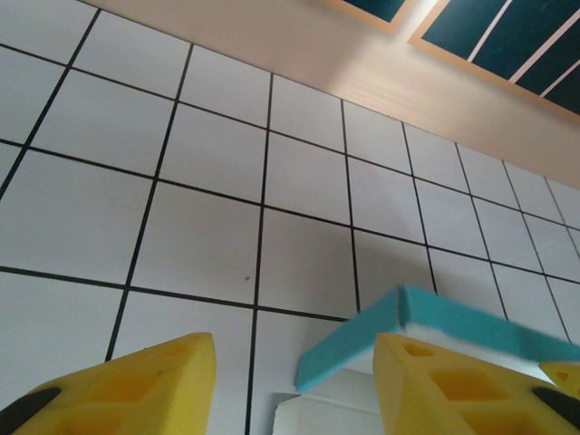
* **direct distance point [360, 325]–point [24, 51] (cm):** 37.4
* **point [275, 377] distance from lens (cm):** 27.4
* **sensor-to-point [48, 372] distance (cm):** 22.1
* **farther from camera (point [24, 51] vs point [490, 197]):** point [490, 197]
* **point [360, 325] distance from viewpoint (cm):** 22.1
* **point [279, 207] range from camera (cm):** 35.3
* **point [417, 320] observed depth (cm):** 18.5
